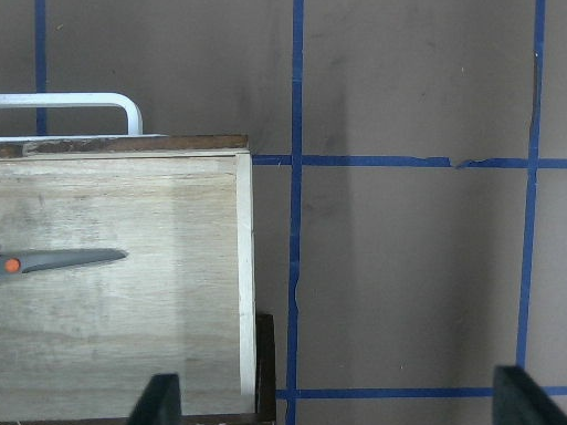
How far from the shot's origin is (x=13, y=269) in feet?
1.289

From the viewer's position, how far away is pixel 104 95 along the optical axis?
1.170 feet

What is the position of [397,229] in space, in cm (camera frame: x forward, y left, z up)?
(51.6, -11.5, -1.7)

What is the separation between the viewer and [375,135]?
50.3 centimetres

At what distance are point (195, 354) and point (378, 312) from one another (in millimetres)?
208

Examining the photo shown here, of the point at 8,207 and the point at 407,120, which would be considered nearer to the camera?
the point at 8,207

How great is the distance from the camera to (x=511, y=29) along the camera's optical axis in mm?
492

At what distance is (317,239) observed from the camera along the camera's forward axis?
51.6cm

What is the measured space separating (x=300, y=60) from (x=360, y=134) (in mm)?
94

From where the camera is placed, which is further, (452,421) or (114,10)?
(452,421)

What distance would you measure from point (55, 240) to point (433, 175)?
1.145 ft

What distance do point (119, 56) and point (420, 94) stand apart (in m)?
0.295

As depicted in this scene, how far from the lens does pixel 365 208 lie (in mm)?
512

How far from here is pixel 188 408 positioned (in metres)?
0.404

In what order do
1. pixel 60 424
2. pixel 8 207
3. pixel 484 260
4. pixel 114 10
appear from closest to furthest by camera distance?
pixel 60 424 < pixel 8 207 < pixel 114 10 < pixel 484 260

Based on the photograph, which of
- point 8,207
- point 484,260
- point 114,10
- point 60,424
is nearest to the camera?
point 60,424

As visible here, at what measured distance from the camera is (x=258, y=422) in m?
0.321

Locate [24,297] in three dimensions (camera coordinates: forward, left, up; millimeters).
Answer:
(397, 196, -64)

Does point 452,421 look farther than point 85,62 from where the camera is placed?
Yes

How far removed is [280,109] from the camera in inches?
19.62

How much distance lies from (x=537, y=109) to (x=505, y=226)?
4.83 inches

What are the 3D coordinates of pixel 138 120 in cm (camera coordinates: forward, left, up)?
(36.0, 10.2, 6.5)

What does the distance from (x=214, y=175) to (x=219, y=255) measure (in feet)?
0.208
